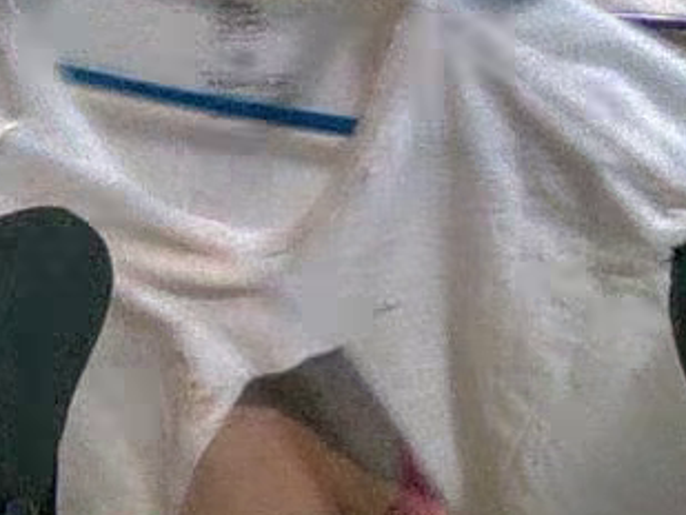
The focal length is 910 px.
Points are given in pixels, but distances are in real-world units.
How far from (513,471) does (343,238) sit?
10.7 centimetres

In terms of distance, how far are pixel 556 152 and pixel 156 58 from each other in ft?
0.469

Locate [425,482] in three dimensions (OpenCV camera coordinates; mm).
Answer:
(22, 61, 251)

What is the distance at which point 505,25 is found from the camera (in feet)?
0.855

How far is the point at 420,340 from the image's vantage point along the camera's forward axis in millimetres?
319

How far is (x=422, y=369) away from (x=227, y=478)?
0.337ft

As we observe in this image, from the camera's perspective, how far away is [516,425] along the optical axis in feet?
1.050

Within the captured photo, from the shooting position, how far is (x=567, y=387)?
1.014 ft

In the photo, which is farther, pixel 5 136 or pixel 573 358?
pixel 573 358

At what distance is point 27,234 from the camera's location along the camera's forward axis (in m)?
0.088

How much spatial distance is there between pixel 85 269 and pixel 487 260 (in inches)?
8.42

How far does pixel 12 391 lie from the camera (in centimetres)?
7.6

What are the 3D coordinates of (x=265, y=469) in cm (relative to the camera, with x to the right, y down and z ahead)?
(-2.1, 5.6, 24.3)

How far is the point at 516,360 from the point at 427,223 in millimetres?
57

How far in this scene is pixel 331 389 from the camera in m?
0.235

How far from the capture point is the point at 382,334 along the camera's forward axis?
315 mm

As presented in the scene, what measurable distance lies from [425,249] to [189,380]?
104 millimetres

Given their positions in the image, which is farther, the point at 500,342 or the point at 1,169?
the point at 500,342

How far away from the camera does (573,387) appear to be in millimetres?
309

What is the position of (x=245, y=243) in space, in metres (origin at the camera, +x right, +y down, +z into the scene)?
(-0.023, -0.004, 0.216)

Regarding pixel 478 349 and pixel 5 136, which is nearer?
pixel 5 136
